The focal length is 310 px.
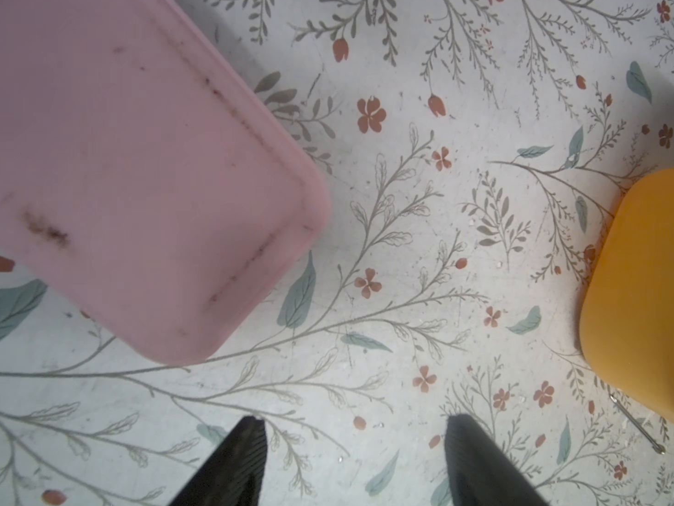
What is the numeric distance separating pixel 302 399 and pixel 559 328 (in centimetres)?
17.1

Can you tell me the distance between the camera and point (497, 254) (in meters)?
0.181

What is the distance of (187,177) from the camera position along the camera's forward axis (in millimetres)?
107

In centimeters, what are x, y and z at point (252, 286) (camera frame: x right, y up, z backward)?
(-3.1, -1.2, -11.6)

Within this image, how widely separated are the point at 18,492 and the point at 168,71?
0.157 metres

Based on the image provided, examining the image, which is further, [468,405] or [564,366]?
[564,366]

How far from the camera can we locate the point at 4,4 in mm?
92

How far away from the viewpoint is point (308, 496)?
155 millimetres

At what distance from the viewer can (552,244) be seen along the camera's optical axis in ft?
0.630

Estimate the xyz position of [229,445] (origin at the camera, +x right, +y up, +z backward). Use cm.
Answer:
(-2.7, -4.6, -8.0)

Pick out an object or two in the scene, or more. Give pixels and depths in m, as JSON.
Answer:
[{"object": "pink case", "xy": [101, 147], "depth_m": 0.100}, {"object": "storage box", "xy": [656, 290], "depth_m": 0.156}]

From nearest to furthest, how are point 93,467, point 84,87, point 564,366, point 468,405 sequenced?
point 84,87 < point 93,467 < point 468,405 < point 564,366

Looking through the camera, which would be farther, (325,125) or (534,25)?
(534,25)

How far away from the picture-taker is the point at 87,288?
0.102 meters

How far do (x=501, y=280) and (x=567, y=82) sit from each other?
0.413ft

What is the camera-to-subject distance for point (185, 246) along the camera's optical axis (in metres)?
0.108

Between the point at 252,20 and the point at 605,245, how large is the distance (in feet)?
0.794

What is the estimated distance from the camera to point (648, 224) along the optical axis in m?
0.175
